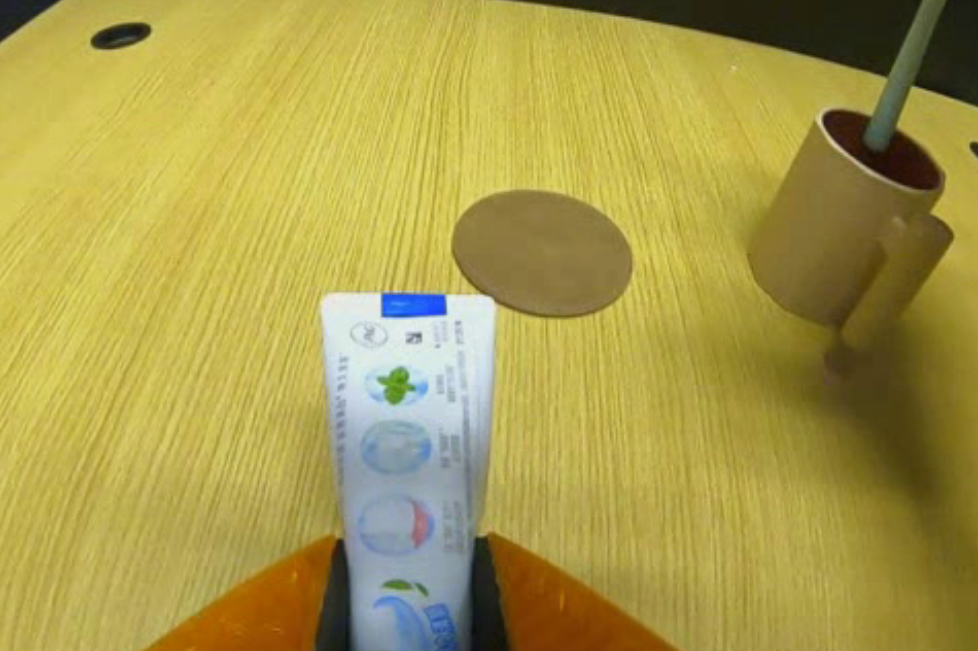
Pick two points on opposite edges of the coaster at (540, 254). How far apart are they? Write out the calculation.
Real size: about 9.1 cm
Edges: (451, 254), (633, 254)
Size in the image = 633 - 451 = 182 px
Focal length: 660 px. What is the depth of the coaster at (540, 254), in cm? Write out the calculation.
Distance from the camera = focal length * real size / size in the image = 660 * 9.1 / 182 = 33.0 cm
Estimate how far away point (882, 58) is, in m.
0.508
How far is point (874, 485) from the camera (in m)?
0.226
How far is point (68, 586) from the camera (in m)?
0.184
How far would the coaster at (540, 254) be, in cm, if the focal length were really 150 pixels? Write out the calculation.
Distance from the camera = focal length * real size / size in the image = 150 * 9.1 / 182 = 7.5 cm
